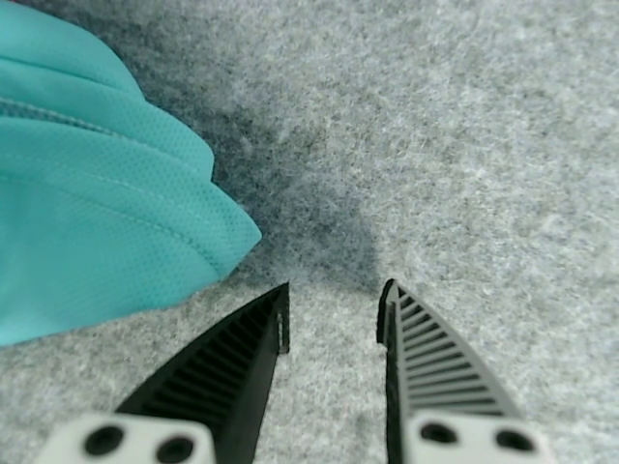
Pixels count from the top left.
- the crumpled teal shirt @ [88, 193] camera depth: 4 in
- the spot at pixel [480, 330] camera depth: 5 in
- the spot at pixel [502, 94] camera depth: 5 in
